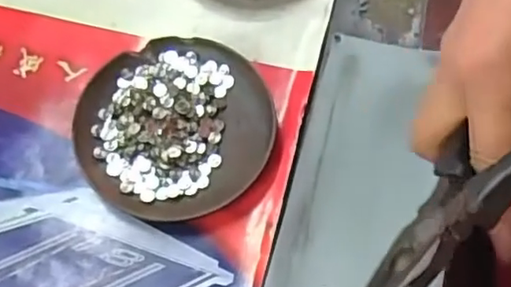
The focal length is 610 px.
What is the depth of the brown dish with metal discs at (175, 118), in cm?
36.9
